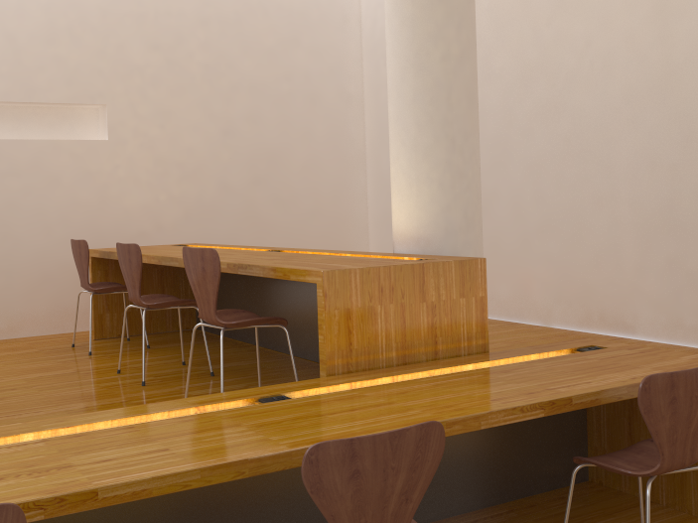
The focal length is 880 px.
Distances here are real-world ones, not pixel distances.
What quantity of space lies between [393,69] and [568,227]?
204 centimetres

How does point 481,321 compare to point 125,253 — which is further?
point 125,253

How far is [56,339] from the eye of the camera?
5.97 metres

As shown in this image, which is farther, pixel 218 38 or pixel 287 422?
pixel 218 38

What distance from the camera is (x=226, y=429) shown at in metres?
2.47

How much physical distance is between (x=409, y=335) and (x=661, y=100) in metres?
2.46

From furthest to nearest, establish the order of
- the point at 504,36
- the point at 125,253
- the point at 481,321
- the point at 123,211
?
the point at 123,211 → the point at 504,36 → the point at 125,253 → the point at 481,321

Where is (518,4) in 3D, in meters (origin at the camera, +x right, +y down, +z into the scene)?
(1.13, -1.72, 5.82)

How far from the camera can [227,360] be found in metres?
4.92

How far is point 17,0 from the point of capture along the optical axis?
6.02 metres

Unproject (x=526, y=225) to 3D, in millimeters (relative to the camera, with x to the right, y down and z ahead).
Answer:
(1189, -241, 5908)

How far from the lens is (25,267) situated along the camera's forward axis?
613 cm

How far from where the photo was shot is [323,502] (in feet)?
6.50

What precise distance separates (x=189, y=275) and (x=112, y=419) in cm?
116

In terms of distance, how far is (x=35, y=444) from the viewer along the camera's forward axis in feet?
7.79

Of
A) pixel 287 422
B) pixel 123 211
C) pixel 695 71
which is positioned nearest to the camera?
pixel 287 422

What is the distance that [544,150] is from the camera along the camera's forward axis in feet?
18.7

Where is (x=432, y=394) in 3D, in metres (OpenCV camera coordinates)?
(0.26, 0.42, 2.82)

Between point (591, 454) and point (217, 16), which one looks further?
point (217, 16)

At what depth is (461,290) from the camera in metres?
3.50

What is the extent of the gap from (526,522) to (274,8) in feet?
16.2

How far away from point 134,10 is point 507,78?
2.79m

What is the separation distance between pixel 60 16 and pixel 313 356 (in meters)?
3.24
